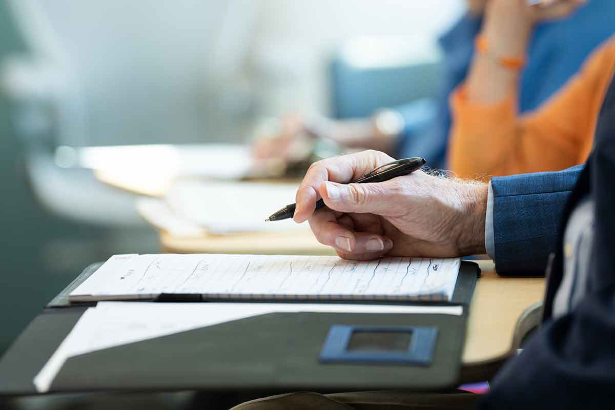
Guess the length of the black ballpoint pen at column 367, row 178.
=> approx. 133 millimetres
Tell me how long the lined notepad paper is, end to end.
=> approx. 284 millimetres
How far is the black ballpoint pen at column 367, row 178 from where the picture was taken?
=> approx. 925 millimetres
